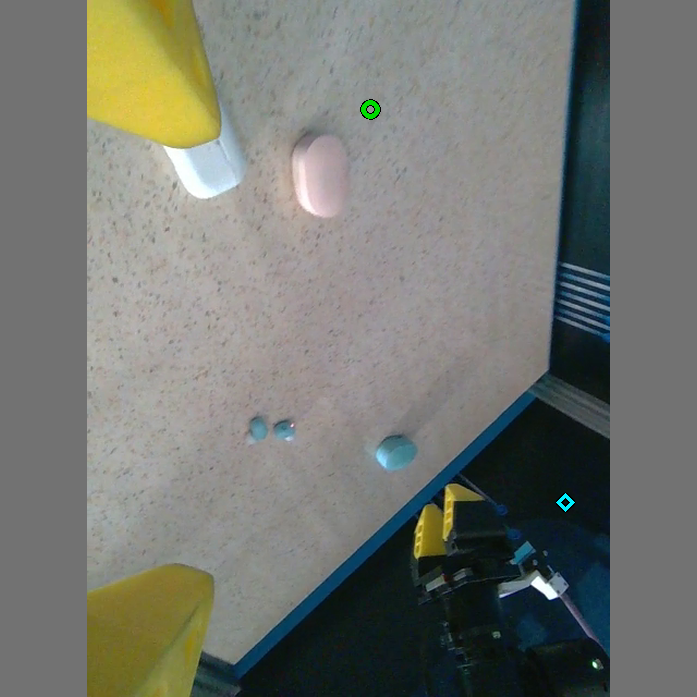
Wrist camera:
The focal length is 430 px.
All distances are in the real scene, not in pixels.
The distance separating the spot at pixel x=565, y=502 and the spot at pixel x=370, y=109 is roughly sixty-six centimetres.
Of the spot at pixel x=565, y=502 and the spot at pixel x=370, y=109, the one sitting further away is the spot at pixel x=565, y=502.
